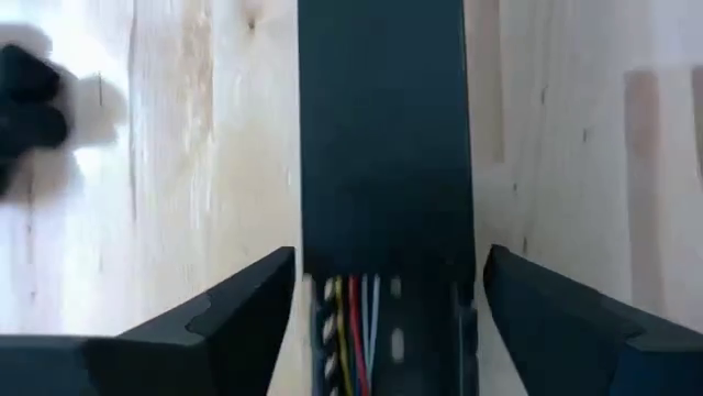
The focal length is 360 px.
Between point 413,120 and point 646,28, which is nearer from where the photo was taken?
point 413,120

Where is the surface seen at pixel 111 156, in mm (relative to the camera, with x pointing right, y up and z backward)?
(-129, 24, -187)

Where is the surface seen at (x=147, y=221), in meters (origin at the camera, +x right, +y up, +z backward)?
(-0.106, -0.010, -0.181)

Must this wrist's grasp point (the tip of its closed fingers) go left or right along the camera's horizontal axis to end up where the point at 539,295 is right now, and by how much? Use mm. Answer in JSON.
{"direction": "right", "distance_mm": 30}

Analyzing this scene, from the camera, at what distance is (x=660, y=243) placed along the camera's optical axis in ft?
0.457

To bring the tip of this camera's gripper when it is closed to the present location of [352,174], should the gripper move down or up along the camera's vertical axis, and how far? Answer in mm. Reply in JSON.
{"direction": "up", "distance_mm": 27}

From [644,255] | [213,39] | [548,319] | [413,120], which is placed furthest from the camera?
[213,39]

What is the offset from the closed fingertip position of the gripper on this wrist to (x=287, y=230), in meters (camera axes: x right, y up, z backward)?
(-0.042, 0.005, -0.058)

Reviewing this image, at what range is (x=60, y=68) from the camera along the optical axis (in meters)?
0.195

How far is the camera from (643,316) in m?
0.064

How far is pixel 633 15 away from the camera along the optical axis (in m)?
0.144

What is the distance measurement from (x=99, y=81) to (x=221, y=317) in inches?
7.53

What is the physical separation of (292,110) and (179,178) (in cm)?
6.8

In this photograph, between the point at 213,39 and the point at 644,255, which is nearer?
the point at 644,255

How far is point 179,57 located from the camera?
0.181m

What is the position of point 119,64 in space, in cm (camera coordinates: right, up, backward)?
(-12.6, 7.3, -18.8)

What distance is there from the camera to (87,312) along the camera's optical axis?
0.612 ft

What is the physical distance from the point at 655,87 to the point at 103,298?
274 mm

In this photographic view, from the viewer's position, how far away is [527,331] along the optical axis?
3.24 inches

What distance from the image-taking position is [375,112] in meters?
0.105

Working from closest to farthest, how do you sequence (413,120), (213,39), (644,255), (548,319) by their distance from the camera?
1. (548,319)
2. (413,120)
3. (644,255)
4. (213,39)

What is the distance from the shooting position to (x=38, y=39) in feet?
0.653

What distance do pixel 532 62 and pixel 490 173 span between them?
50 mm

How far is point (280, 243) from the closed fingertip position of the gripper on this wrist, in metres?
0.073

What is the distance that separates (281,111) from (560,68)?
0.124 metres
